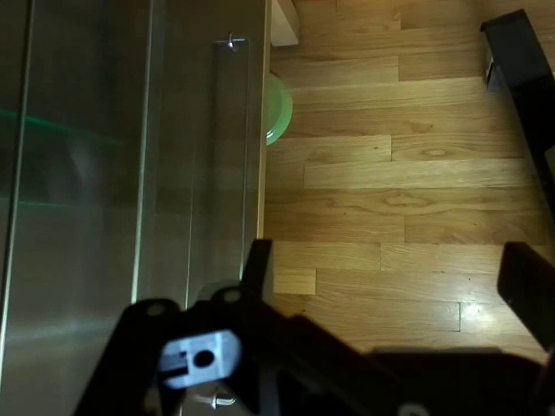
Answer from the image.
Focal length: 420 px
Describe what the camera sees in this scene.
The camera looks over a light wooden plank floor, with a shiny, brownish panelled surface along the left side. A pale green rounded object peeks out from behind the edge of that surface, and a long black object sits at the upper right. Dark gripper parts fill much of the bottom of the view.
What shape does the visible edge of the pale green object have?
Curved, like part of a circle
Which one's further back, the spot at (x=415, y=189) or the spot at (x=236, y=25)?
Looks like the spot at (x=415, y=189).
Which has more distance from the camera: the spot at (x=244, y=289) or the spot at (x=341, y=41)?
The more distant is the spot at (x=341, y=41).
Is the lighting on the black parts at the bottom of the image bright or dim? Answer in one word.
Dim
